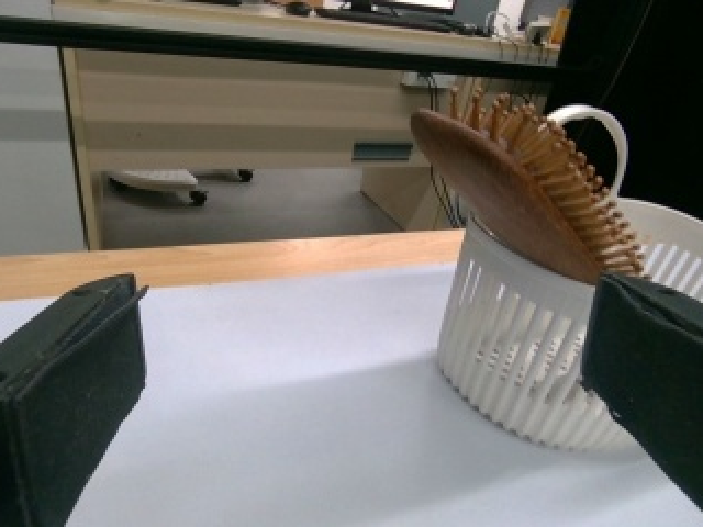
Which is at less depth: the brown wooden hairbrush located at (515, 181) or the spot at pixel (31, 82)?
Answer: Pretty sure it's the brown wooden hairbrush located at (515, 181).
What is the distance between the camera and the white slotted basket located at (548, 363)? Measure in cm.
Answer: Estimated at 23.7 cm.
How far from the camera would you say the spot at pixel (427, 444) is? Measure in cm.
Answer: It's roughly 25.0 cm from the lens.
The spot at pixel (530, 66) and the spot at pixel (631, 242): which one is nearer to the camera?
Answer: The spot at pixel (631, 242), it seems.
does the camera sit more than 200 cm from the spot at pixel (192, 163)
Answer: No.
Tell me the distance from the camera to the spot at pixel (592, 42). Measure in cm.
Answer: I'd estimate 130.2 cm.
So how far away from us is the spot at pixel (53, 198) in this picture? Measure in cm.
Answer: I'd say 118.5 cm.
